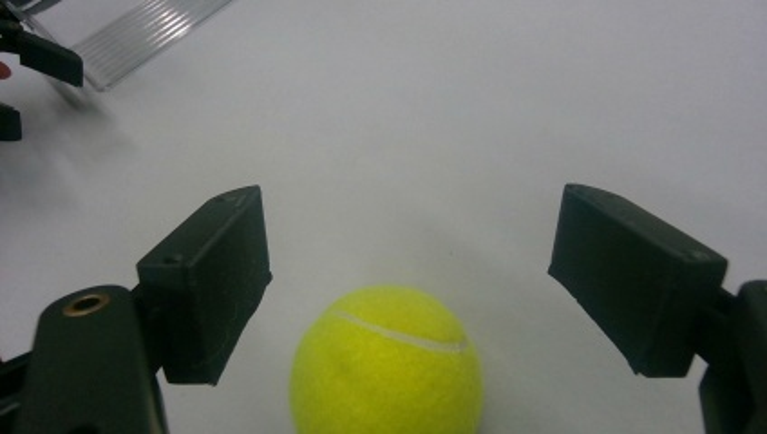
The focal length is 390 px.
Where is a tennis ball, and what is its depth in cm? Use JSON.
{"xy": [388, 378], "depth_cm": 11.0}
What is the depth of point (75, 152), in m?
0.291
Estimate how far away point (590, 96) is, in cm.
22.5
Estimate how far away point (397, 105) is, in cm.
25.1
